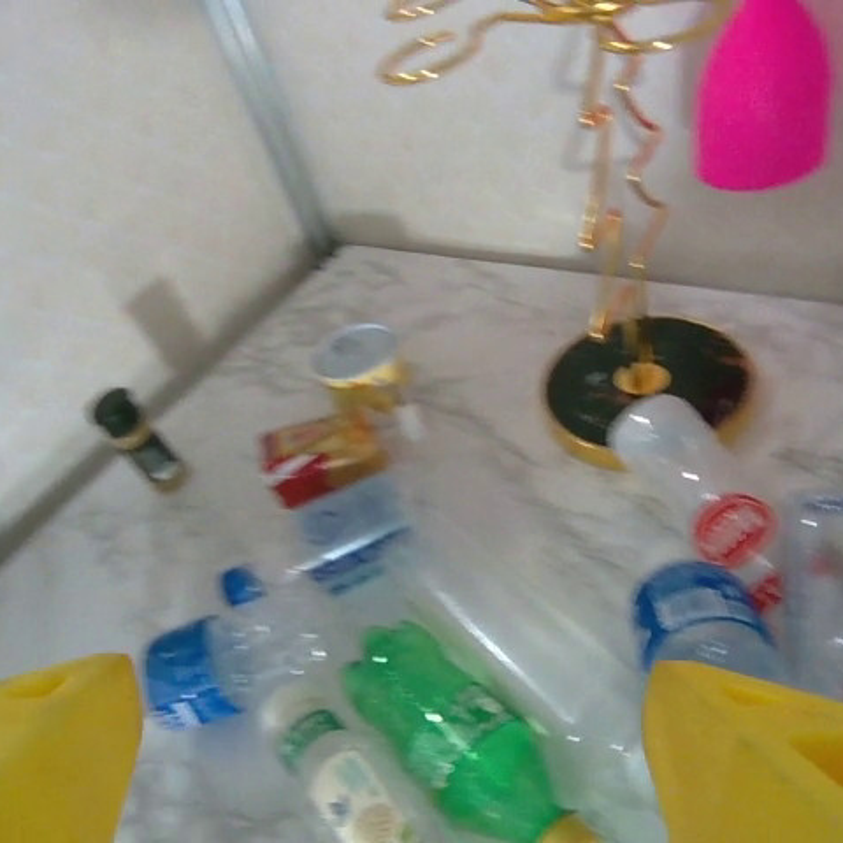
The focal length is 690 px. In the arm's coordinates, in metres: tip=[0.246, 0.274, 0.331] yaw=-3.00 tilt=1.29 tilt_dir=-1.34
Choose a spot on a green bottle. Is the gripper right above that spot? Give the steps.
Green bottle: at (455, 738)
Where the gripper would land: below the picture
Error right in the picture ≈ -0.047 m
Error up in the picture ≈ 0.109 m
Picture right, in the arm's axes = (cos(yaw), sin(yaw)) = (cos(-3.00), sin(-3.00)) = (-0.990, -0.141)
Picture up, in the arm's axes = (-sin(yaw), cos(yaw)) = (0.141, -0.990)
Move = error right × picture right + error up × picture up = -0.047 × (-0.990, -0.141) + 0.109 × (0.141, -0.990) = (0.062, -0.101) m
Goal = tip + move = (0.246, 0.274) + (0.062, -0.101) = (0.308, 0.173) m
Length of the move = √(0.062² + (-0.101)²) = 0.119 m
Lined up (within 0.02 m)? 0.119 ≥ 0.02, so no
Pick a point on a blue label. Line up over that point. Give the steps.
Blue label: at (682, 596)
Where the gripper would land: below the picture
Error right in the picture ≈ 0.077 m
Error up in the picture ≈ 0.162 m
Picture right, in the arm's axes = (cos(yaw), sin(yaw)) = (cos(-3.00), sin(-3.00)) = (-0.990, -0.141)
Picture up, in the arm's axes = (-sin(yaw), cos(yaw)) = (0.141, -0.990)
Move = error right × picture right + error up × picture up = 0.077 × (-0.990, -0.141) + 0.162 × (0.141, -0.990) = (-0.053, -0.171) m
Goal = tip + move = (0.246, 0.274) + (-0.053, -0.171) = (0.193, 0.103) m
Length of the move = √((-0.053)² + (-0.171)²) = 0.179 m
Lined up before moving (within 0.02 m)? 0.179 ≥ 0.02, so no
